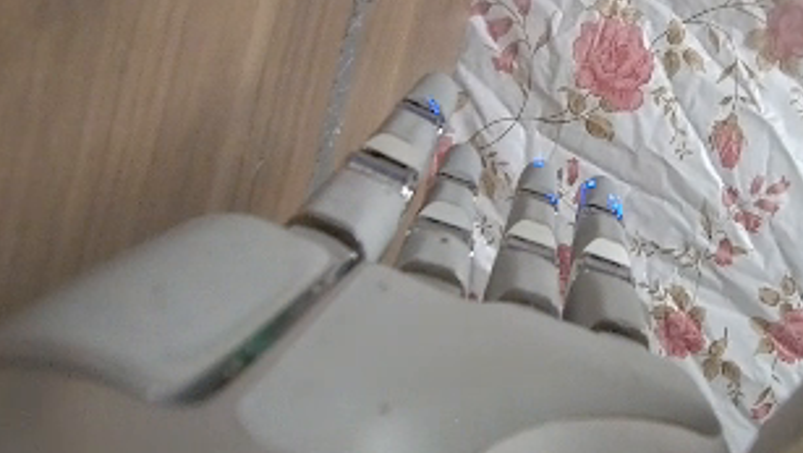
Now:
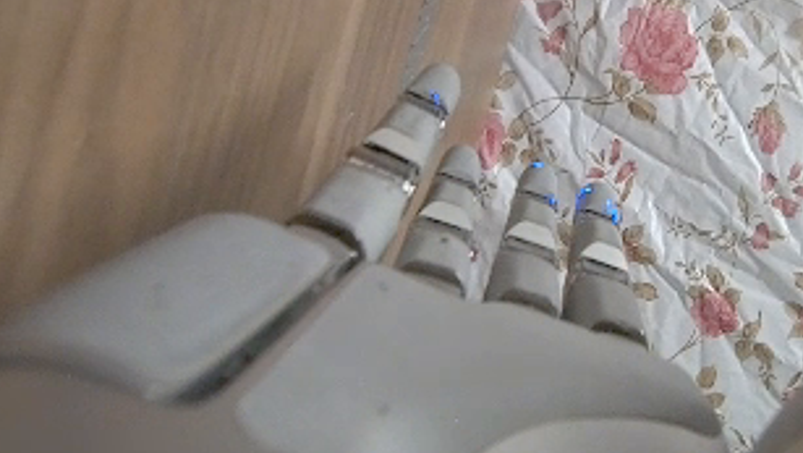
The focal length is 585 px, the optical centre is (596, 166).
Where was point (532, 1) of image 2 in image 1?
[481, 19]
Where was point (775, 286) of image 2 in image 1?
[740, 302]
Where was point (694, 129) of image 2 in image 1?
[653, 145]
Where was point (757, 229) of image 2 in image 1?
[720, 244]
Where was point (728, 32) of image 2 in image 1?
[684, 45]
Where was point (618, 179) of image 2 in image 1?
[577, 199]
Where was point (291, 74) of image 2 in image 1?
[169, 133]
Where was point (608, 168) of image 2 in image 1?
[566, 189]
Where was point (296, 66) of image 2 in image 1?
[176, 124]
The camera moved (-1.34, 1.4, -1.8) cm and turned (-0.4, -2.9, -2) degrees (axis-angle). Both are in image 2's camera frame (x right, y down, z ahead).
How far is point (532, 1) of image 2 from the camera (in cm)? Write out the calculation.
In image 1: (481, 19)
Lens distortion: small, but non-square pixels can throw off triangulation
Depth ≈ 56.3 cm
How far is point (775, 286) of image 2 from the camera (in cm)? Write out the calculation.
In image 1: (740, 302)
Lens distortion: small, but non-square pixels can throw off triangulation
Depth ≈ 58.3 cm
